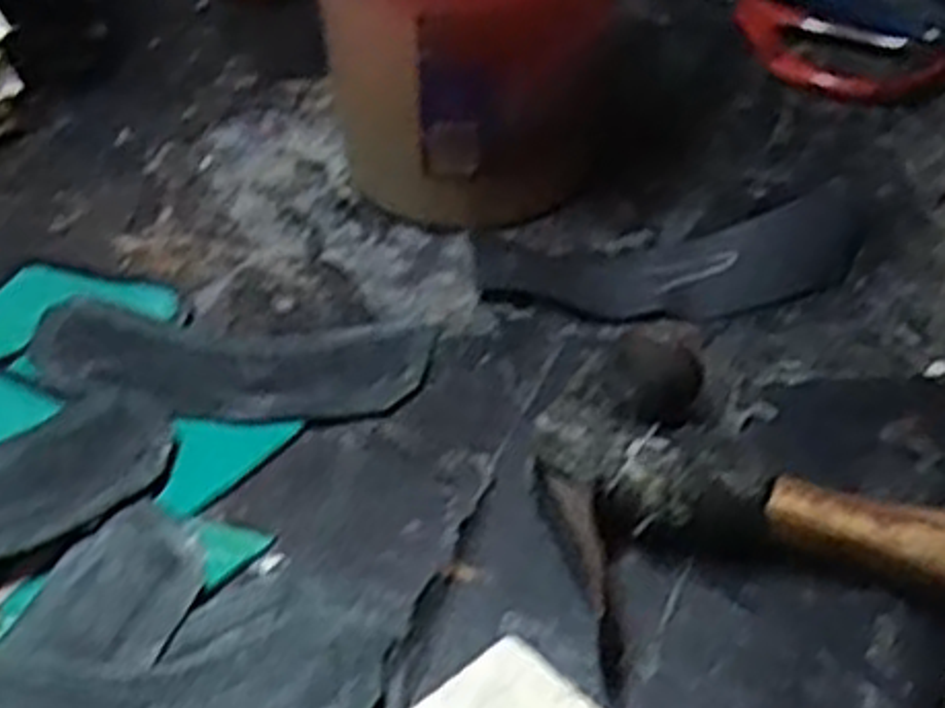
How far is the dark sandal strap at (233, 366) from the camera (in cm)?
45.7
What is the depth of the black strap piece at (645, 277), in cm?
47.2
